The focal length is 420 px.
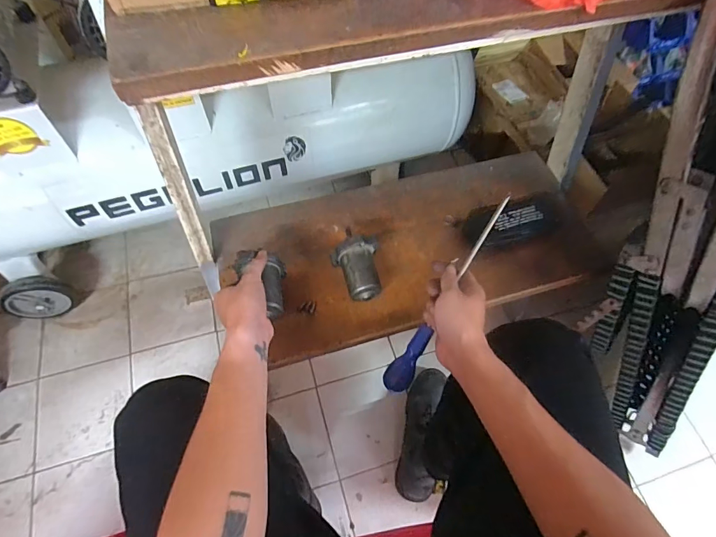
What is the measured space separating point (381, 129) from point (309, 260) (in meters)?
0.392

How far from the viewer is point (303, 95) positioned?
0.770 metres

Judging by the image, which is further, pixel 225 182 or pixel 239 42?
pixel 225 182

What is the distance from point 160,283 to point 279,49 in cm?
87.1

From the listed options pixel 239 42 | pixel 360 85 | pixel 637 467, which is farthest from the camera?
pixel 637 467

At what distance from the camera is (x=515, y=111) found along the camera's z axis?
1161 millimetres

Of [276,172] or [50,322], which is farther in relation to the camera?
[50,322]

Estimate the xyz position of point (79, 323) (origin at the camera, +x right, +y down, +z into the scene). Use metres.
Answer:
(-0.657, 0.130, 0.990)

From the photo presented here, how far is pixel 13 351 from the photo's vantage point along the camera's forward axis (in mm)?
947

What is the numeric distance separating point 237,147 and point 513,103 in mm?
809

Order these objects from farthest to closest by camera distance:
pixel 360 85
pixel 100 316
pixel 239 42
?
pixel 100 316
pixel 360 85
pixel 239 42

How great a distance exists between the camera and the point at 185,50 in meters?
0.319

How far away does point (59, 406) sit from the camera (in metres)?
0.909

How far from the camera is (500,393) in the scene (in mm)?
416

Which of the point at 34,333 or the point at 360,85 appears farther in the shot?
the point at 34,333

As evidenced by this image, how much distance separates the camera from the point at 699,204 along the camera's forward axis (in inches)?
18.07

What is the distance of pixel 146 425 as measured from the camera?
45.6cm

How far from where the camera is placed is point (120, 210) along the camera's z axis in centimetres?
80.7

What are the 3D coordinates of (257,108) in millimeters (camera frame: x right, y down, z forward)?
(-187, -296, 771)

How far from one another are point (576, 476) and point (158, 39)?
0.493 m

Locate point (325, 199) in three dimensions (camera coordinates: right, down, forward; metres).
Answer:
(-0.056, -0.120, 0.721)

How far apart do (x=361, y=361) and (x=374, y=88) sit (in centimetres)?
58.4

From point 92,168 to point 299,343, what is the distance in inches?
19.77
